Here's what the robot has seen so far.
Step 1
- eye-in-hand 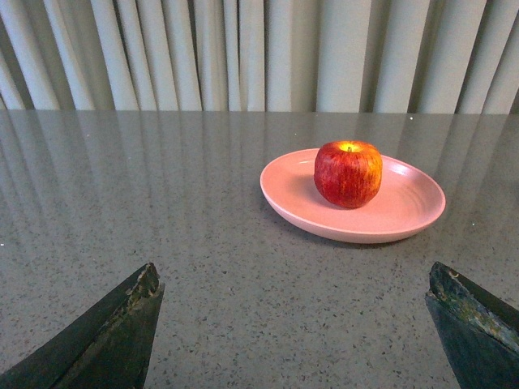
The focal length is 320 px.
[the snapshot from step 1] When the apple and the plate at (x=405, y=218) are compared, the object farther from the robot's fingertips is the plate.
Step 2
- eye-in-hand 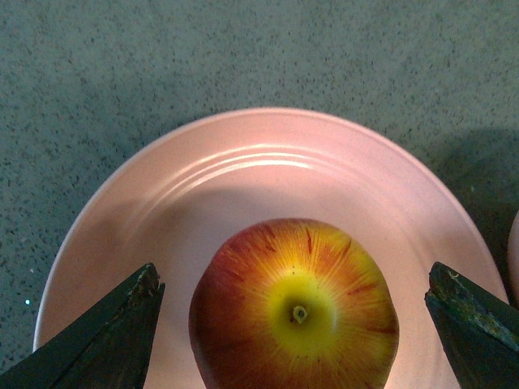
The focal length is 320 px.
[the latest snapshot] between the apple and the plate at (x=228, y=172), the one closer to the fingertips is the apple.
